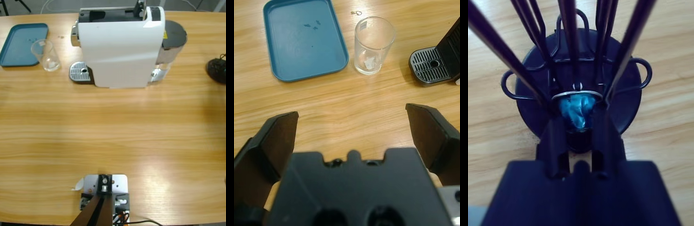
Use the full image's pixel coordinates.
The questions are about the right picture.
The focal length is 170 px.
Comparing how far the small blue capsule at (574, 111) and the spot at pixel (520, 114) are from the camera, the farther is the spot at pixel (520, 114).
Along the camera's viewing axis, the spot at pixel (680, 79) is six inches out.
The actual distance between the spot at pixel (520, 114) and the small blue capsule at (574, 111) is close to three inches.
From the look of it, the spot at pixel (479, 140) is six inches from the camera.
The spot at pixel (655, 121) sits six inches from the camera.
Of the two, the spot at pixel (671, 25) and the spot at pixel (509, 93), the farther is the spot at pixel (671, 25).
From the look of it, the spot at pixel (506, 109) is six inches from the camera.
